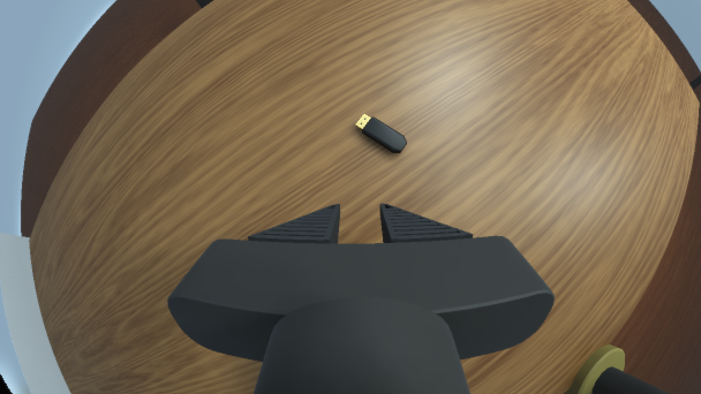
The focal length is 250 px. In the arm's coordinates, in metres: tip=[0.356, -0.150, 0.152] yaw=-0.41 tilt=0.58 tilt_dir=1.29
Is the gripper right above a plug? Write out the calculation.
Plug: pixel (382, 134)
Where the gripper would land: (366, 216)
Offset right in the picture ≈ 0.016 m
Offset up in the picture ≈ 0.073 m
Picture right, in the arm's axes = (cos(yaw), sin(yaw)) = (cos(-0.41), sin(-0.41)) = (0.917, -0.399)
Picture up, in the arm's axes = (-sin(yaw), cos(yaw)) = (0.399, 0.917)
Move = offset right · picture right + offset up · picture up = 0.016 · (0.917, -0.399) + 0.073 · (0.399, 0.917) = (0.044, 0.061) m
New position = tip + move = (0.356, -0.150) + (0.044, 0.061) = (0.400, -0.089) m
Distance to move = √(0.044² + 0.061²) = 0.075 m
Lined up (within 0.02 m)? 0.075 ≥ 0.02, so no
